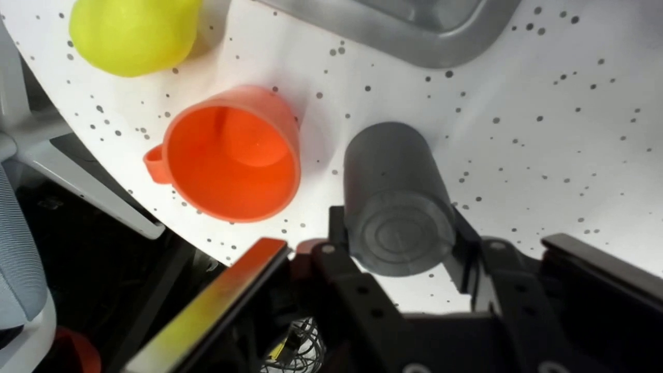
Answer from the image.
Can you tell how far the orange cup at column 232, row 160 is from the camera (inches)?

About 7.7in

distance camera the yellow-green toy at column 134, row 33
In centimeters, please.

About 13.9cm

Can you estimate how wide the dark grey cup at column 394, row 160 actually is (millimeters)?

About 39mm

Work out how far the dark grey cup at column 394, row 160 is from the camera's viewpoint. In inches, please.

About 6.1in

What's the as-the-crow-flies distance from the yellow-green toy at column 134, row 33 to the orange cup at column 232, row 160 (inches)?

About 2.9in

